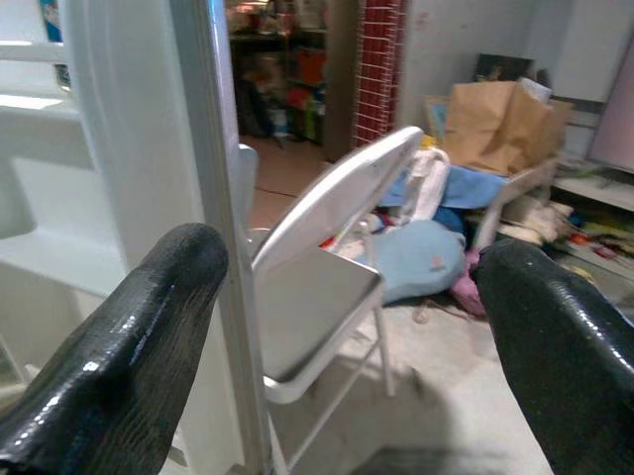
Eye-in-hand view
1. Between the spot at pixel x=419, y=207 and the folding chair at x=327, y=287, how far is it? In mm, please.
746
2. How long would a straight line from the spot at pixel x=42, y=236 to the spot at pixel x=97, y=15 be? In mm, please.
377
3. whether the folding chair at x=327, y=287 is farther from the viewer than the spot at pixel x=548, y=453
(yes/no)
Yes.
